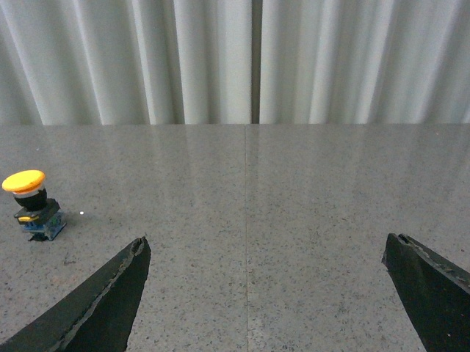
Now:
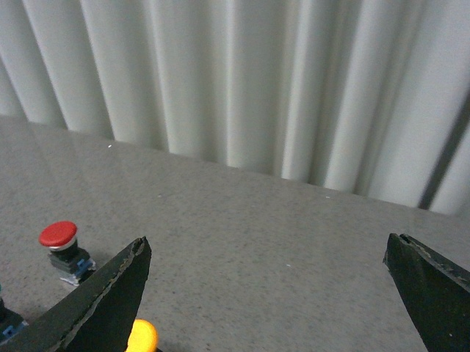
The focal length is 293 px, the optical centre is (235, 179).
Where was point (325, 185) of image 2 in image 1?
[186, 122]
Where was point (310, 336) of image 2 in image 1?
[173, 188]
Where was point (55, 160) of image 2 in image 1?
out of view
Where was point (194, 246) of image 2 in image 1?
[76, 167]
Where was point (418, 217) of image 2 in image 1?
[251, 126]
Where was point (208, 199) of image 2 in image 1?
[86, 142]
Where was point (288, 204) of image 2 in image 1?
[156, 134]
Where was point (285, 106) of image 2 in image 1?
[138, 61]
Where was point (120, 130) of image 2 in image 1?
out of view
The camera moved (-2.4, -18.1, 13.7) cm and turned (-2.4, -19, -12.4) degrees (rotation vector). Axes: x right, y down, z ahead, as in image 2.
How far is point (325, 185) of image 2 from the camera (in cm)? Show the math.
Same point in image 1: (186, 122)
Lens distortion: small
With the camera's turn undone = (186, 122) rotated by (2.4, 19, 12.4) degrees = (298, 110)
Shift in y = 110 - 185 = -75 px
Pixels from centre = 110 - 179 = -69 px
Depth = (focal length × move down - pixels from centre × move ahead) / shift = (293 × (-18.1) - (-69) × 13.7) / (-75) = (-5303.3 - (-945.3)) / (-75) = -4358 / (-75) = 58.1 cm
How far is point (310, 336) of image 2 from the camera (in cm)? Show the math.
Same point in image 1: (173, 188)
Lens distortion: small
With the camera's turn undone = (173, 188) rotated by (2.4, 19, 12.4) degrees = (271, 173)
Shift in y = 173 - 336 = -163 px
Pixels from centre = 173 - 179 = -6 px
Depth = (focal length × move down - pixels from centre × move ahead) / shift = (293 × (-18.1) - (-6) × 13.7) / (-163) = (-5303.3 - (-82.2)) / (-163) = -5221.1 / (-163) = 32.0 cm
